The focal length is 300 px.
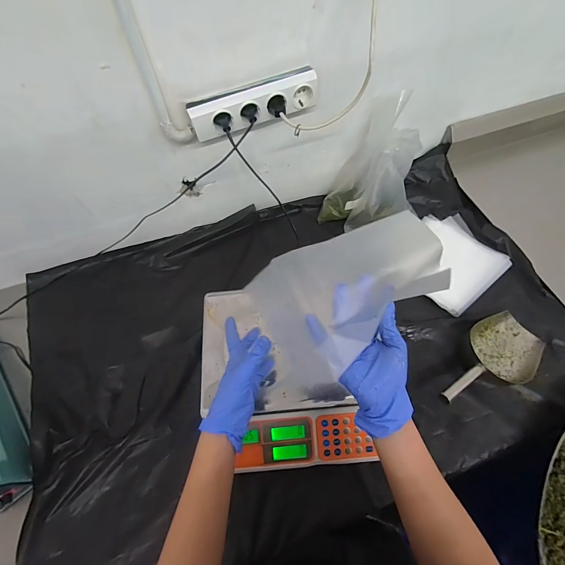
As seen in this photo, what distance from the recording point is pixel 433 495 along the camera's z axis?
324 millimetres

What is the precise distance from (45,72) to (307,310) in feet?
1.742

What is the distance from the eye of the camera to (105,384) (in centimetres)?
60.1

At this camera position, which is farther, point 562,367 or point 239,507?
point 562,367

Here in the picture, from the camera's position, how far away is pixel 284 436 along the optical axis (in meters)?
0.509

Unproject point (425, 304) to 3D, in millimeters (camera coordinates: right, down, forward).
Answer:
(340, 52, 725)

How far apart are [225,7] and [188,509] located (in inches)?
26.89

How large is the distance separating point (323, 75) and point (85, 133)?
45.5 cm

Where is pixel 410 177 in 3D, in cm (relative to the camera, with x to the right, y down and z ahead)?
(37.5, -30.7, 90.1)

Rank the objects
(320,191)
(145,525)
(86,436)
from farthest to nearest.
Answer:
(320,191), (86,436), (145,525)

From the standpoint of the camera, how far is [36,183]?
592mm

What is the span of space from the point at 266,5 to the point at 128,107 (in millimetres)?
281

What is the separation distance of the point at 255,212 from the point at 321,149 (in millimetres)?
228

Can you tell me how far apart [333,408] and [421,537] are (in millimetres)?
209

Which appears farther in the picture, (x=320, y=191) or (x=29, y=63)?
(x=320, y=191)

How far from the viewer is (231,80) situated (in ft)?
1.774

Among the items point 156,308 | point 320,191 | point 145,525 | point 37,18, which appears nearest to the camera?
point 37,18

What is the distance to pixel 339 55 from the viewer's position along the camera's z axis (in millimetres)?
565

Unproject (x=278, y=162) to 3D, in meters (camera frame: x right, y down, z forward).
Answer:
(-0.011, -0.284, 0.725)

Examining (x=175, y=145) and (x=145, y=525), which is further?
(x=175, y=145)

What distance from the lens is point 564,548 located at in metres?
0.467

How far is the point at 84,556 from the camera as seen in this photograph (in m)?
0.488

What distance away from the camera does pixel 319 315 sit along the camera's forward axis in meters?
0.348
